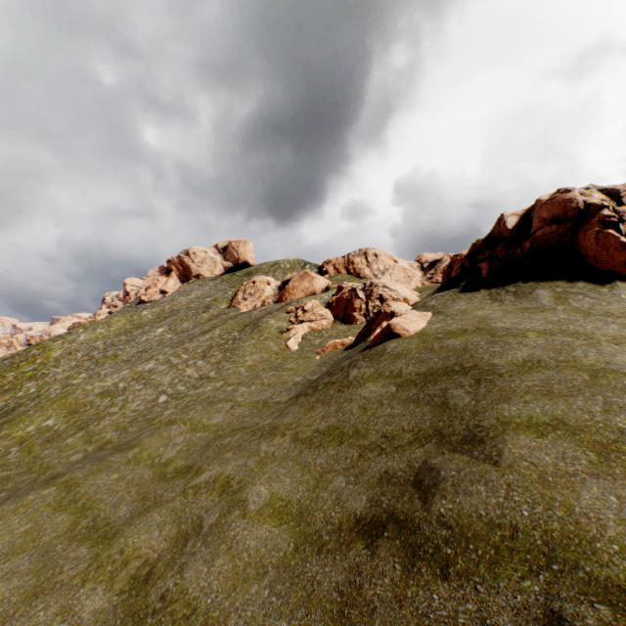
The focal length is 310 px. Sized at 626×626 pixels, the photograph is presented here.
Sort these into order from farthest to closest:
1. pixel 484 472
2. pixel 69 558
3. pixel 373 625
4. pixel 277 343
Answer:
pixel 277 343 → pixel 69 558 → pixel 484 472 → pixel 373 625

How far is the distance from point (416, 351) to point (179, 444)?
13.0m

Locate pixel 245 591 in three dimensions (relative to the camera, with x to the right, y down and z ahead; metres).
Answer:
(-1.56, 6.38, 7.18)

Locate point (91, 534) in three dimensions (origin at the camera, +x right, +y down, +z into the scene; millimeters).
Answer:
(-7780, 7780, 10992)

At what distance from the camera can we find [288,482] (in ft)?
33.9

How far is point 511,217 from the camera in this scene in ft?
70.1

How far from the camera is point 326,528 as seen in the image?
8.02 m

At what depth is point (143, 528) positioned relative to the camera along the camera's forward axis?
1042 centimetres

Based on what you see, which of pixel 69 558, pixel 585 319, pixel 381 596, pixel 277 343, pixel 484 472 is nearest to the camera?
pixel 381 596

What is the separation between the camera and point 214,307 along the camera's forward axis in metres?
64.2

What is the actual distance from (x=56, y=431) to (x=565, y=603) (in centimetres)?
3178

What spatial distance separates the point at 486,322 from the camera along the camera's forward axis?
14.8 metres

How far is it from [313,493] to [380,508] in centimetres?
256

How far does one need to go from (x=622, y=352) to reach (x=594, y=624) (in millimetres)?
8909

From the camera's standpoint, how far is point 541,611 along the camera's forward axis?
4.46 metres

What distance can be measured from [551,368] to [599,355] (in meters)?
1.55

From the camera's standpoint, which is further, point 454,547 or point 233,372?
point 233,372

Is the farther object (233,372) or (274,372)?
(233,372)

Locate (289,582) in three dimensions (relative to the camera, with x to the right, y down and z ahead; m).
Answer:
(-0.54, 6.02, 7.00)

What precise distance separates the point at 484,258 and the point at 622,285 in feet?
25.3

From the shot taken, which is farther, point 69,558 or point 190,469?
point 190,469

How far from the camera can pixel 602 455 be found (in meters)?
6.42

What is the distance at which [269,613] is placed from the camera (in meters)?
6.48
